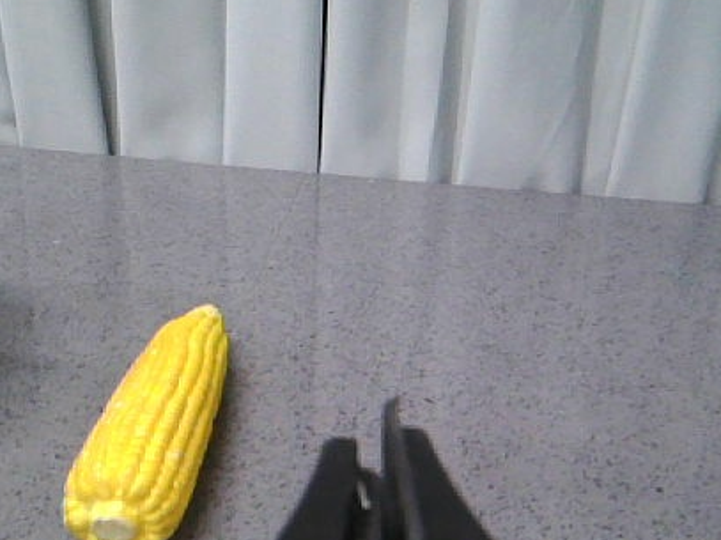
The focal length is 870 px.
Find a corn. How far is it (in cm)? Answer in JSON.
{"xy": [151, 425], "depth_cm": 37.5}
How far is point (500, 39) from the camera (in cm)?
75.0
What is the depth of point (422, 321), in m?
0.573
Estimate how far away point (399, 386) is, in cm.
49.9
